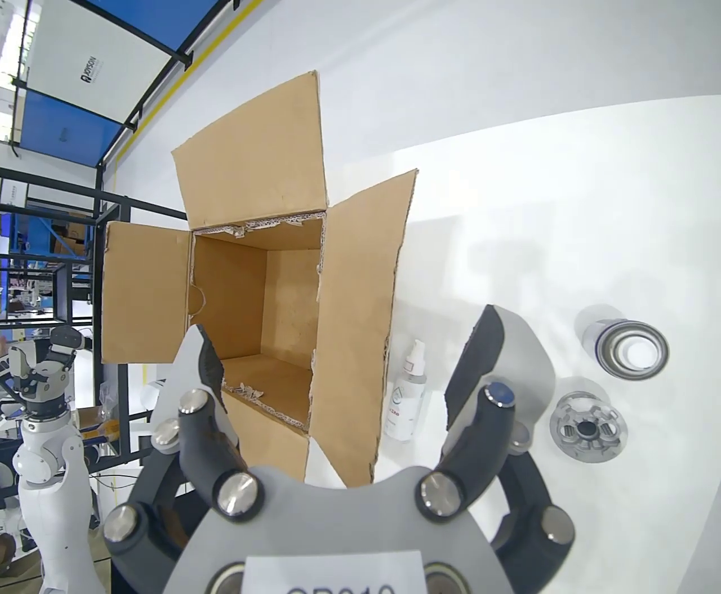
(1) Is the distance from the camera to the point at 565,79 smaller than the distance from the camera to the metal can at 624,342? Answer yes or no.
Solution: no
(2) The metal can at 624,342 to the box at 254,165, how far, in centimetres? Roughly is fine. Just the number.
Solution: 38
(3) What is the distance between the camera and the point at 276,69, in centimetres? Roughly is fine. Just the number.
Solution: 158
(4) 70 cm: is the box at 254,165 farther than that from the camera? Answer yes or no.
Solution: no
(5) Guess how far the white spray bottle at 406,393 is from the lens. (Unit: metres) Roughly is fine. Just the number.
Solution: 0.36
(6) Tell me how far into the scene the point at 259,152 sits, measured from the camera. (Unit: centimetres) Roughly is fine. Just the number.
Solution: 31
